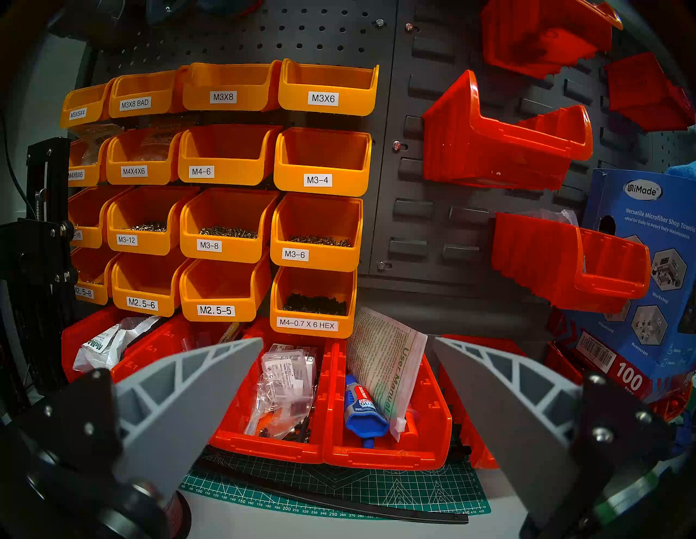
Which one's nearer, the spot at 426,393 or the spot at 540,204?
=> spot at 426,393
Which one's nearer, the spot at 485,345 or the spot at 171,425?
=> spot at 171,425
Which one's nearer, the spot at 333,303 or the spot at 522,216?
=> spot at 522,216
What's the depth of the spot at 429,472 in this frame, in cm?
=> 30.2
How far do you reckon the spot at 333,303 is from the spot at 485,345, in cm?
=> 20.7
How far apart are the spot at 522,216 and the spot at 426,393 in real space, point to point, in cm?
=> 20.6
